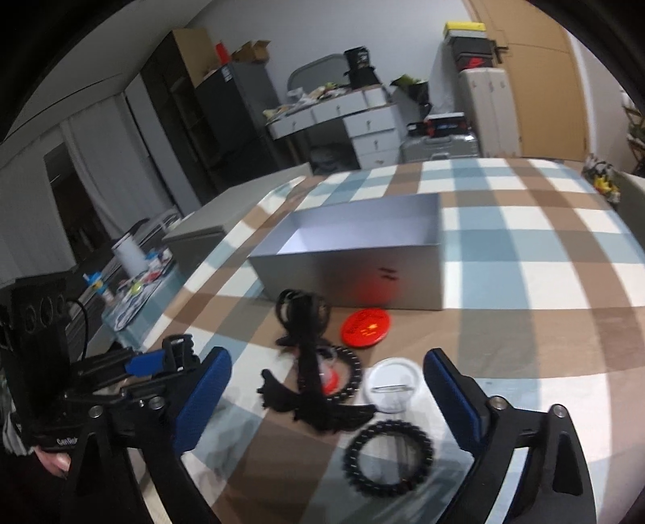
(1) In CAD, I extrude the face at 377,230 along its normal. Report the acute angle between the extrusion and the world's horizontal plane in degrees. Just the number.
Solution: 4
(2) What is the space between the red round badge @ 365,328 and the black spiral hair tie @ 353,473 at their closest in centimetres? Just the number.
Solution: 6.4
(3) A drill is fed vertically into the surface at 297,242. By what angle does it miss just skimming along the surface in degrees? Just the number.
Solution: 1
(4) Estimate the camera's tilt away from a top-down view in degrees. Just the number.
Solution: 59
